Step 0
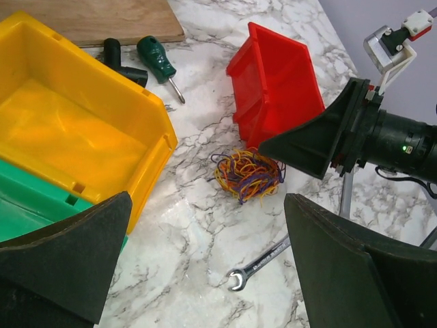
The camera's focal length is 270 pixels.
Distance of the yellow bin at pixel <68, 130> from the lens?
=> around 0.284 meters
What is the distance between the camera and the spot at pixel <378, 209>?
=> around 0.517 meters
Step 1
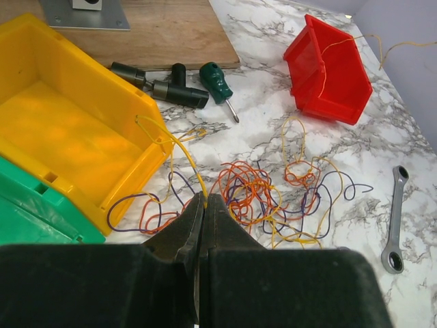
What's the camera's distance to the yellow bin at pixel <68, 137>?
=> around 0.287 meters
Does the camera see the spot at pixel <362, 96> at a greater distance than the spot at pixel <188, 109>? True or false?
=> true
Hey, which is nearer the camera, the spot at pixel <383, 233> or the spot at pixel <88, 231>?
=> the spot at pixel <88, 231>
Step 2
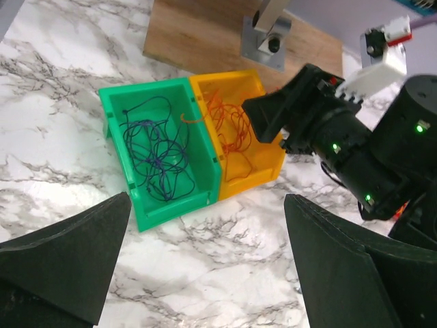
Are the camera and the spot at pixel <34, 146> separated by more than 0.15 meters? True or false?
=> true
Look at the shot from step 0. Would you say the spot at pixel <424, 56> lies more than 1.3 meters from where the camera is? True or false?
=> false
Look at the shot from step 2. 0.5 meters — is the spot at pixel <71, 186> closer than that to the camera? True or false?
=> true
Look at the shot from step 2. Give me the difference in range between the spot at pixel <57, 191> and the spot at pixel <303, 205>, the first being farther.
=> around 0.225 meters
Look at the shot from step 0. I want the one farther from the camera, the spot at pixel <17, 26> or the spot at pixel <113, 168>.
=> the spot at pixel <113, 168>
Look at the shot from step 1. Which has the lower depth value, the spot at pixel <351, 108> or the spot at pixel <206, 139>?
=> the spot at pixel <206, 139>
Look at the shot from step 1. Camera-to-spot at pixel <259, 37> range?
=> around 0.525 meters
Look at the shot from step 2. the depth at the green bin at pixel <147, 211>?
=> around 0.346 meters
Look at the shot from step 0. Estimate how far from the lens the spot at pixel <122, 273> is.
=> around 0.266 meters
